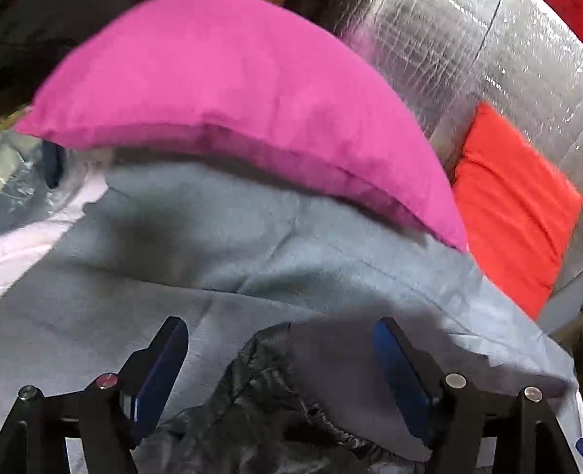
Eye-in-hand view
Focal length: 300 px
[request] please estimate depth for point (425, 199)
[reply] 25.3 centimetres
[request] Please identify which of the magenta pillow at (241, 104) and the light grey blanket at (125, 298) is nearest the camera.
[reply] the magenta pillow
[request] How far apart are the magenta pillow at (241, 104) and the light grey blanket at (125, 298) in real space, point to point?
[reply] 18.5 centimetres
